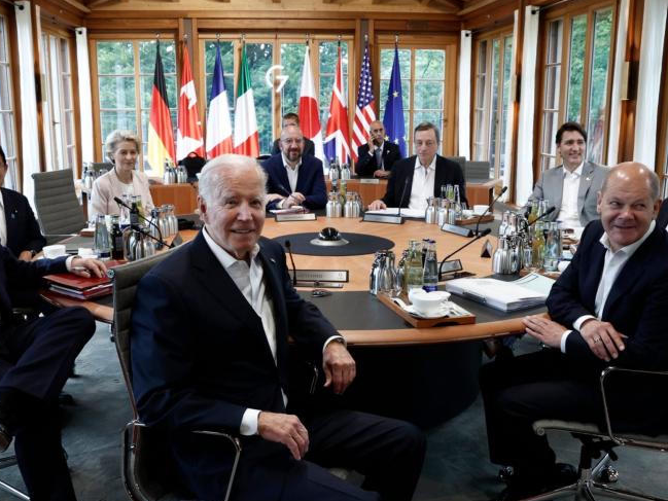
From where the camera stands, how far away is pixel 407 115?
9.67m

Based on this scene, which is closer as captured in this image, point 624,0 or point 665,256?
point 665,256

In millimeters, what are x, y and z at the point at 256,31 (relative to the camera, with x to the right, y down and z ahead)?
(-1022, -2893, 9151)

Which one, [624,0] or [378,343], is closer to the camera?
[378,343]

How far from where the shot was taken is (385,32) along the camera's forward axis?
30.6 ft

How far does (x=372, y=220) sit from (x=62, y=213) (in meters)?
2.09

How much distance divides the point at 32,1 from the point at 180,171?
219cm

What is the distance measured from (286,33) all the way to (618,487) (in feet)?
25.7

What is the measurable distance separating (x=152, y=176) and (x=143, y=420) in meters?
6.40

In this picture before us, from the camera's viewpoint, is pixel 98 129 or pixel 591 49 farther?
pixel 98 129

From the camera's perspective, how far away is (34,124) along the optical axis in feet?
22.6

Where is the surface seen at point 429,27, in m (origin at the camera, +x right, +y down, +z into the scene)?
(1.28, -2.99, 9.34)

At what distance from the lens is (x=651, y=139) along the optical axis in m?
5.53

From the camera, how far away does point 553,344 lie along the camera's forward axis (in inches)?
84.9

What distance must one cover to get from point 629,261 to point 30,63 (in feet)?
20.8

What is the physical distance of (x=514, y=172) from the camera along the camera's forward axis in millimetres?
8054

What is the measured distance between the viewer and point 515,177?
8.05 metres

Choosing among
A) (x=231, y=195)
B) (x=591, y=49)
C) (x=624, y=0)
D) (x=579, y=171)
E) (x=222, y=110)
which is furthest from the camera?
(x=222, y=110)

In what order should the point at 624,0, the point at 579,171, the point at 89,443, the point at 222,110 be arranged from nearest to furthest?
1. the point at 89,443
2. the point at 579,171
3. the point at 624,0
4. the point at 222,110

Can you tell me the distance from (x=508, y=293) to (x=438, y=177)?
2.43 m

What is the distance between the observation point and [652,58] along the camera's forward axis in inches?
214

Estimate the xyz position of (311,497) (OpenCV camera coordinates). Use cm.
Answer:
(-5, 58, 161)

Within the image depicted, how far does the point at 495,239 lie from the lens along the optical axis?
3548 mm
